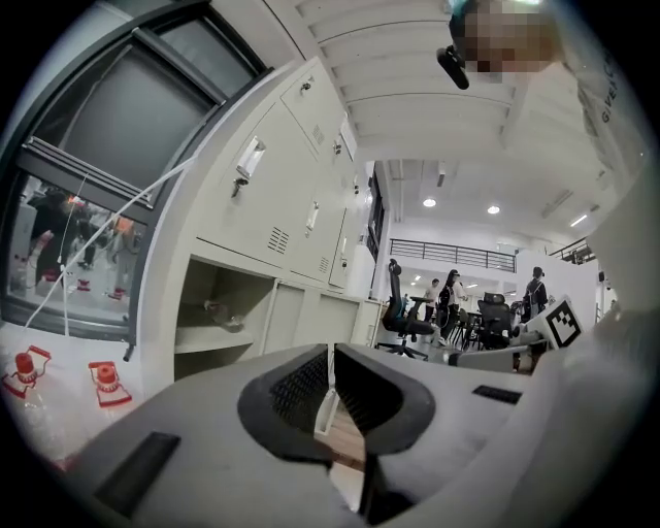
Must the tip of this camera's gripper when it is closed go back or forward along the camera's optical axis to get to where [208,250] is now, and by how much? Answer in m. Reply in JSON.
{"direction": "forward", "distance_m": 0.147}

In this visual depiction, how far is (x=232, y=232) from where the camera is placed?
30.0 cm

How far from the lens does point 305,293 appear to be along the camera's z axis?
1.373 ft

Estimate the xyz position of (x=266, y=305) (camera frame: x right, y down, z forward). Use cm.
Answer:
(-20.5, 13.2, 46.3)

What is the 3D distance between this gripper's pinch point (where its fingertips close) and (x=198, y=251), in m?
0.296

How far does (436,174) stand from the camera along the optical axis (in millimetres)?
4082

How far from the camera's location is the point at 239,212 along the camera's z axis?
0.306 meters

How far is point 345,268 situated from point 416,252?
246.30 inches

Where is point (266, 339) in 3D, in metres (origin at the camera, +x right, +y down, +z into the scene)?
(-0.196, 0.229, 0.424)

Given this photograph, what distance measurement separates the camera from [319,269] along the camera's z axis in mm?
656

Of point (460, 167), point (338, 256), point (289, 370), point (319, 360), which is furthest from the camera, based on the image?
point (460, 167)

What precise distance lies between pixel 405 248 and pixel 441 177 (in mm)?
3120

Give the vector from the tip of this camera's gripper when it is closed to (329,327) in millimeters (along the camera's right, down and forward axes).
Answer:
(-13, 113, 282)

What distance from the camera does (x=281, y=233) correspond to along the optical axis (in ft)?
1.421

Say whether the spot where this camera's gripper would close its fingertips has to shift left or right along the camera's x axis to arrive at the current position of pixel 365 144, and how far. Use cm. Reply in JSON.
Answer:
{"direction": "right", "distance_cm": 43.0}

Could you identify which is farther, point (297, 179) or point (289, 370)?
point (297, 179)

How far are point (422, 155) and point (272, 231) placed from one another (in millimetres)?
2010

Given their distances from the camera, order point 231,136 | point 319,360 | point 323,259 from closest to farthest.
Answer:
point 319,360
point 231,136
point 323,259

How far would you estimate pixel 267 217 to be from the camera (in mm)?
380

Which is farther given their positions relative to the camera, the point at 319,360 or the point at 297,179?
the point at 297,179

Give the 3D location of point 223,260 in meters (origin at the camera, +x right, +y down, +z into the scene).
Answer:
(-0.226, -0.008, 0.288)

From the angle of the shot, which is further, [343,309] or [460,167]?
[460,167]

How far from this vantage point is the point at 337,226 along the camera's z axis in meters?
0.763

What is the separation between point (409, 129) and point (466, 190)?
4.666m

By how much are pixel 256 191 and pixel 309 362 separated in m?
0.382

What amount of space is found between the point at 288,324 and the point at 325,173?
1.925 ft

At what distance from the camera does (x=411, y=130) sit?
1.426m
